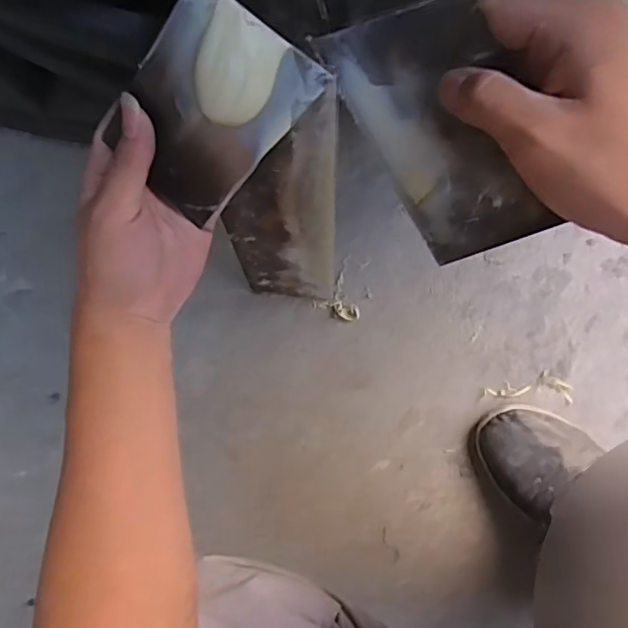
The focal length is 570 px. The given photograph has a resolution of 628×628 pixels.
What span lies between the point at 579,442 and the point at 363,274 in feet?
0.897

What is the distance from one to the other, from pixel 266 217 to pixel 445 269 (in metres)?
0.240

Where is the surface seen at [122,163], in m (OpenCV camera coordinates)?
(-0.100, -0.078, 0.296)

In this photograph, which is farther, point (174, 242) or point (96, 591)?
point (174, 242)

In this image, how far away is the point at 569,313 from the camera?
1.958 ft

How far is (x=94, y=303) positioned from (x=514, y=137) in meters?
0.232

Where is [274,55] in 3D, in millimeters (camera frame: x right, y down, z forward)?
(-19, -119, 266)

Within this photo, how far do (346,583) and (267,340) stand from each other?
0.893 feet

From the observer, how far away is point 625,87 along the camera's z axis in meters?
0.220

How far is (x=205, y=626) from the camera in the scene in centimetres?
35.9

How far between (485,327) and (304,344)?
19.3 centimetres

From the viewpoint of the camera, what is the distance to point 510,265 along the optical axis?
1.987 ft

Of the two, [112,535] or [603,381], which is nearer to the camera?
[112,535]

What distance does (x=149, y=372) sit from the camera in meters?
0.330

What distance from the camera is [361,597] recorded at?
0.594 meters

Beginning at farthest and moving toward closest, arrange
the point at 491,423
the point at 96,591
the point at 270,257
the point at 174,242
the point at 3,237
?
the point at 3,237 → the point at 491,423 → the point at 270,257 → the point at 174,242 → the point at 96,591

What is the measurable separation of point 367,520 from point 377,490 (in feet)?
0.113

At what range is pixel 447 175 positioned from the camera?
0.973ft

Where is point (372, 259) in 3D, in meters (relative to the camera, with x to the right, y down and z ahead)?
(0.063, -0.059, 0.613)

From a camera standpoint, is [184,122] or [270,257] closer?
[184,122]

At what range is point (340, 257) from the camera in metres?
0.617

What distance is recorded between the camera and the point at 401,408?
60.8cm

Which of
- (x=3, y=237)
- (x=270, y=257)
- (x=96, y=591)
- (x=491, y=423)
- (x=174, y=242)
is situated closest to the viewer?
(x=96, y=591)
